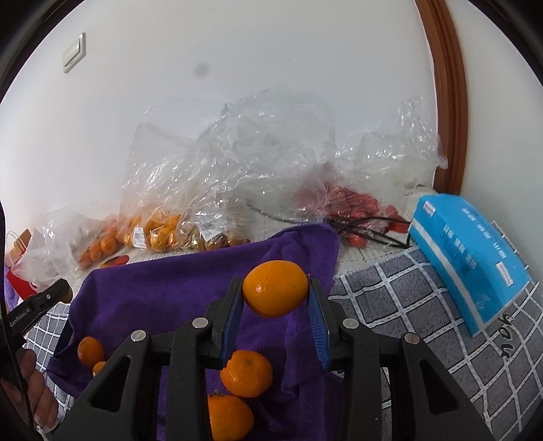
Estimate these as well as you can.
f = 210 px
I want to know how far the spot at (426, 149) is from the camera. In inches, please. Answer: 9.5 in
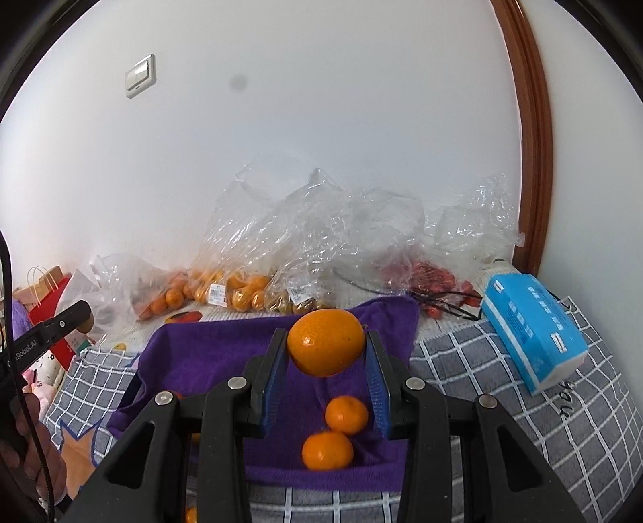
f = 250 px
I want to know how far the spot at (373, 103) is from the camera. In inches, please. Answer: 13.6 in
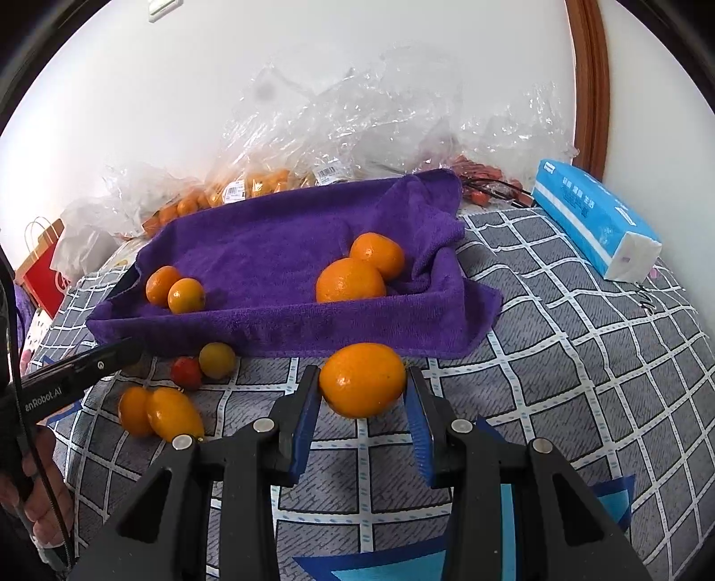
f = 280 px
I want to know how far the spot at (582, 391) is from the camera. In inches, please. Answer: 4.3 in
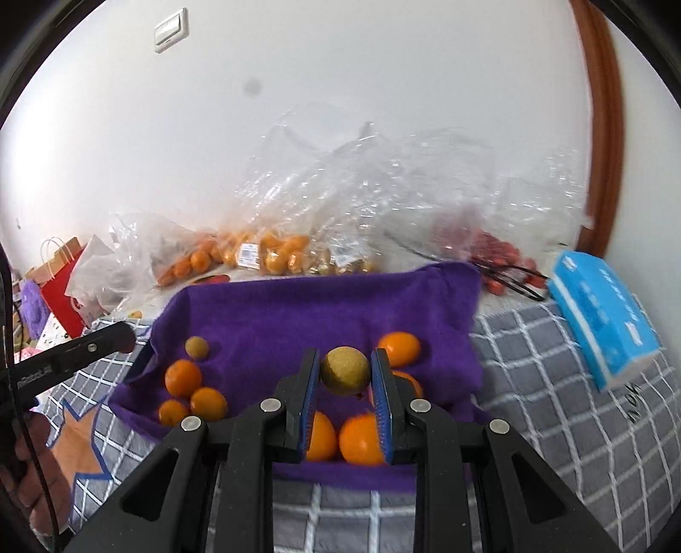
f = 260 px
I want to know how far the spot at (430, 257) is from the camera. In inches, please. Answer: 12.7 in
